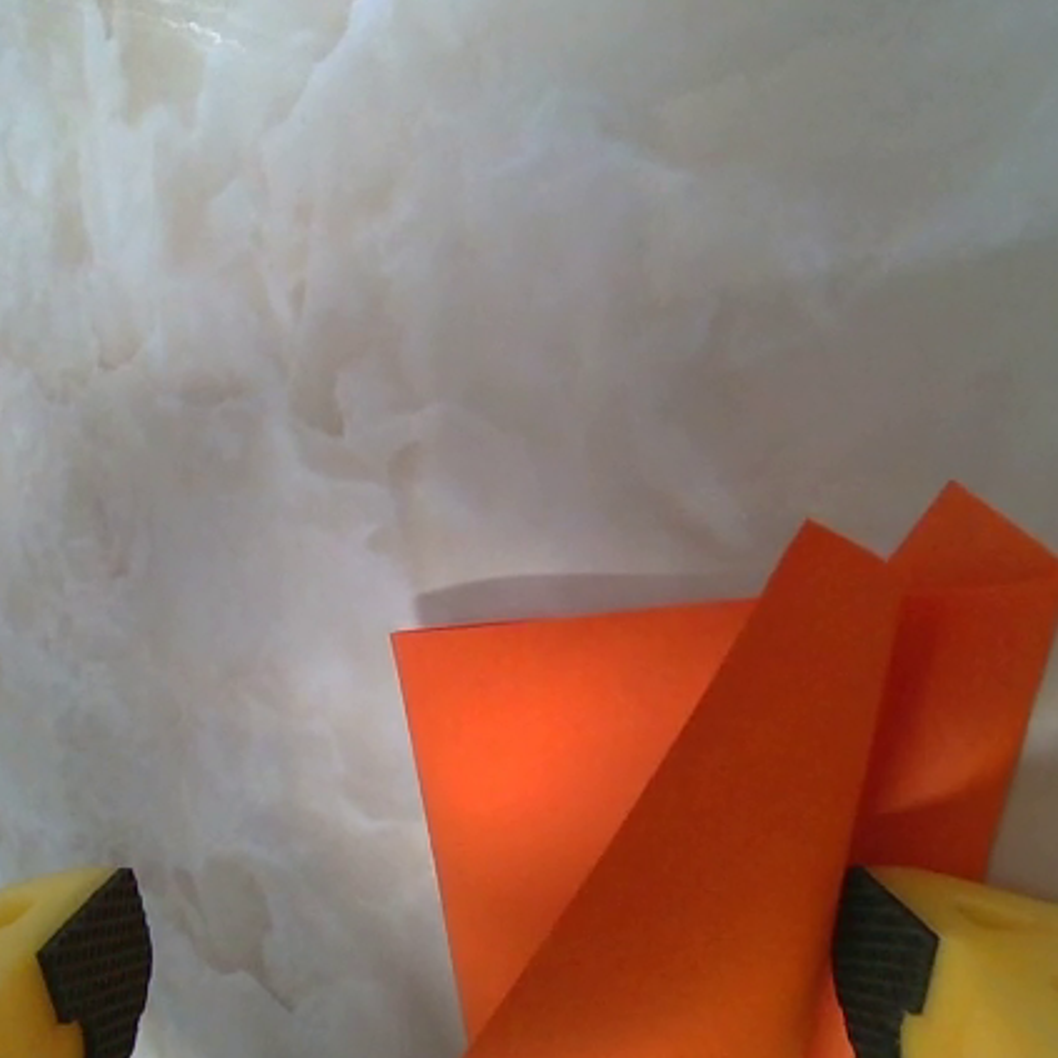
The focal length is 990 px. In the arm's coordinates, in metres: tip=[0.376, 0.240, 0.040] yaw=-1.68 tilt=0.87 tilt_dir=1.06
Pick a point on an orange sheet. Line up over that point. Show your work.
Orange sheet: at (546, 721)
Where the gripper would land: (568, 880)
Gap right in the picture ≈ -0.018 m
Gap up in the picture ≈ 0.008 m
Picture right, in the arm's axes = (cos(yaw), sin(yaw)) = (cos(-1.68), sin(-1.68)) = (-0.109, -0.994)
Picture up, in the arm's axes = (-sin(yaw), cos(yaw)) = (0.994, -0.109)
Move = gap right · picture right + gap up · picture up = -0.018 · (-0.109, -0.994) + 0.008 · (0.994, -0.109) = (0.010, 0.017) m
Target = tip + move = (0.376, 0.240) + (0.010, 0.017) = (0.386, 0.257) m
Distance to move = √(0.010² + 0.017²) = 0.01972 m
Lined up before the move (within 0.02 m)? 0.01972 < 0.02, so yes
